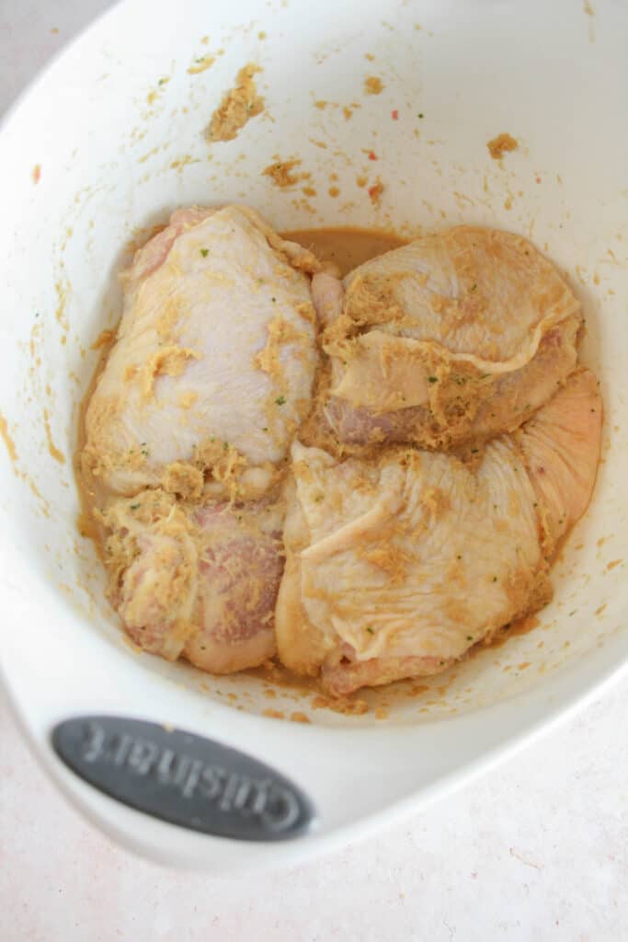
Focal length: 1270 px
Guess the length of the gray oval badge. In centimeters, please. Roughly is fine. Around 8 centimetres, longest side.
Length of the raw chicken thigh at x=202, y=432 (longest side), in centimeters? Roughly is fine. I make the raw chicken thigh at x=202, y=432 about 16 centimetres.
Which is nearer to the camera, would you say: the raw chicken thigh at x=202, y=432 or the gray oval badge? Looks like the gray oval badge.
